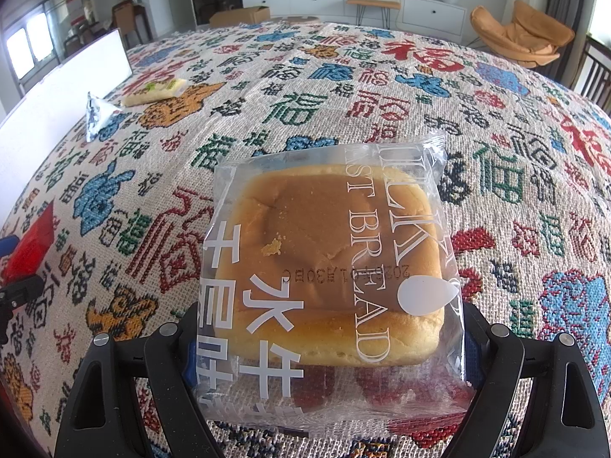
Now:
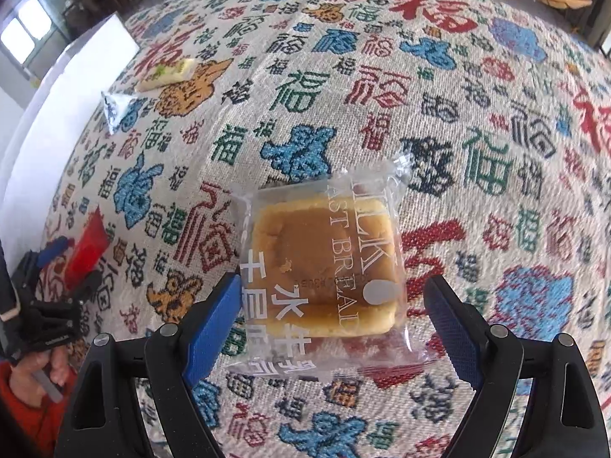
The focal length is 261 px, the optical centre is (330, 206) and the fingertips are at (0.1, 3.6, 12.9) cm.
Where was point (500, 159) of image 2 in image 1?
[512, 168]
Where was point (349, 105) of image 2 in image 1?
[351, 118]
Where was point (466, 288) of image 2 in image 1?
[509, 300]
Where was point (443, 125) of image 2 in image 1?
[451, 137]
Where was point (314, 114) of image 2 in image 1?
[312, 127]
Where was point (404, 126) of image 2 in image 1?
[411, 137]
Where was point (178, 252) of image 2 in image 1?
[132, 264]
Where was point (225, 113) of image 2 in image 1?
[213, 123]
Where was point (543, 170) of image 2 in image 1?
[552, 177]
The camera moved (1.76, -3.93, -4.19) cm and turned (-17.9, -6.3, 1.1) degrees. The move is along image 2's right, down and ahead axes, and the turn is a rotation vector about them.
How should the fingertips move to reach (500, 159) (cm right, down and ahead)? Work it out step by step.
In image 1: (512, 168)
Lens distortion: noticeable, but triangulation still works here
With the camera's turn undone = (512, 168) rotated by (17.9, 6.3, -1.1) degrees = (581, 64)
Disparity in y = 64 - 159 = -95 px
Pixels from centre = 64 - 206 = -142 px
Depth = (focal length * move down - pixels from centre * move ahead) / disparity = (261 * (-3.93) - (-142) * (-4.19)) / (-95) = (-1025.73 - 594.98) / (-95) = -1620.71 / (-95) = 17.1 cm
Right of the camera ≈ 13.3 cm
Down from the camera ≈ -3.6 cm
Offset = (right, down, depth) - fingertips = (13.3, -3.6, 17.1) - (0.1, 3.6, 12.9) = (13.2, -7.2, 4.2) cm
Between the fingers? no
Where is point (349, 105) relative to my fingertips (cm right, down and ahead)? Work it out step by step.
In image 1: (351, 118)
Lens distortion: small
With the camera's turn undone = (351, 118) rotated by (17.9, 6.3, -1.1) degrees = (384, 9)
Disparity in y = 9 - 105 = -96 px
Pixels from centre = 9 - 206 = -197 px
Depth = (focal length * move down - pixels from centre * move ahead) / disparity = (261 * (-3.93) - (-197) * (-4.19)) / (-96) = (-1025.73 - 825.43) / (-96) = -1851.16 / (-96) = 19.3 cm
Right of the camera ≈ 1.4 cm
Down from the camera ≈ -7.9 cm
Offset = (right, down, depth) - fingertips = (1.4, -7.9, 19.3) - (0.1, 3.6, 12.9) = (1.3, -11.5, 6.4) cm
Between the fingers? no
